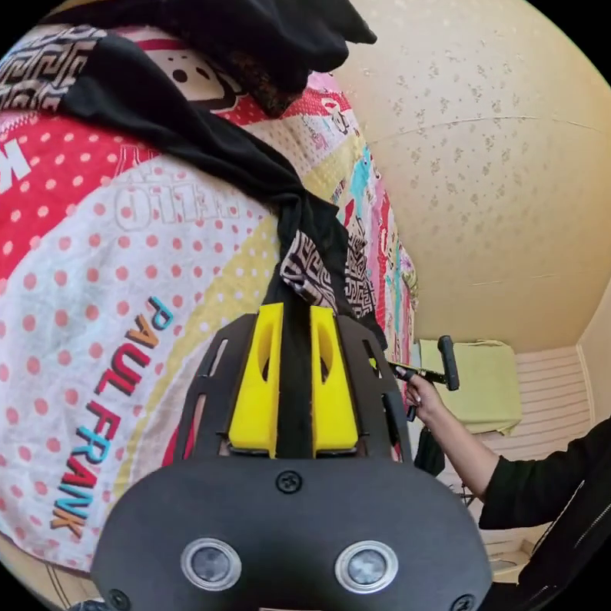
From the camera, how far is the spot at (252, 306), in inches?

Depth: 8.7 inches.

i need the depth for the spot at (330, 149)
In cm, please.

The camera is 50.4 centimeters from the spot at (330, 149).

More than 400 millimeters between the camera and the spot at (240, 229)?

No.

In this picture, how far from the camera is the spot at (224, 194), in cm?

Maybe 20.3 centimeters.

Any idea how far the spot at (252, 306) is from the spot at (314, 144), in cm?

approx 42.0 centimeters

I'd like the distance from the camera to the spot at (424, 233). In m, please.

Depth: 1.441 meters.

